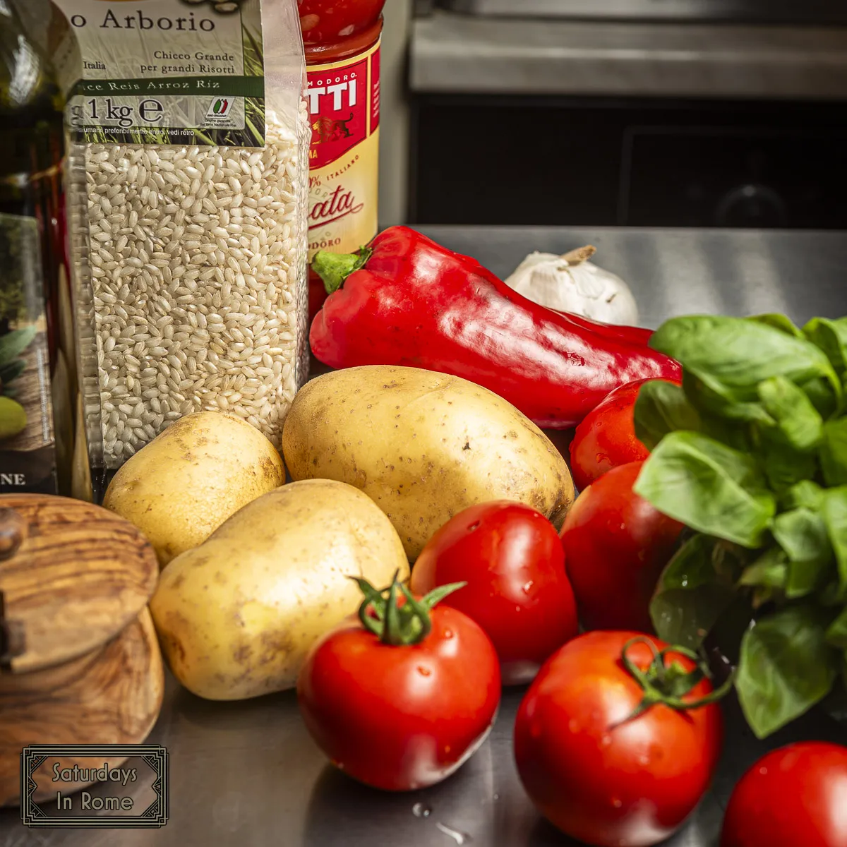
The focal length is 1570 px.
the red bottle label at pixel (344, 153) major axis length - 92 mm
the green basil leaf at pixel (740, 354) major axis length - 61 mm
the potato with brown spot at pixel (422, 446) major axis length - 117 mm
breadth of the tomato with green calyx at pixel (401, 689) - 72 mm
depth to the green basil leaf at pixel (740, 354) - 512 mm
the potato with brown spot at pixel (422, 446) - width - 75 mm
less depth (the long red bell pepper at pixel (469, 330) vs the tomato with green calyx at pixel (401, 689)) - The tomato with green calyx
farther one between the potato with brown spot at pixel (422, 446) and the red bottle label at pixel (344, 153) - The red bottle label
